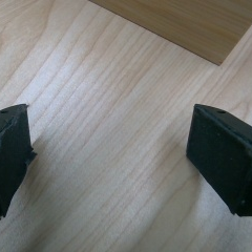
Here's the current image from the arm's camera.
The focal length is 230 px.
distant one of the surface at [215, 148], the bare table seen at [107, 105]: the bare table seen at [107, 105]
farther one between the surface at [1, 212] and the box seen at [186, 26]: the box seen at [186, 26]
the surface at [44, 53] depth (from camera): 12.2 centimetres
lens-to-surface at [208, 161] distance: 8.4 centimetres
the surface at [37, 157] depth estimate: 9.6 centimetres
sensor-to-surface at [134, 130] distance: 10.9 centimetres
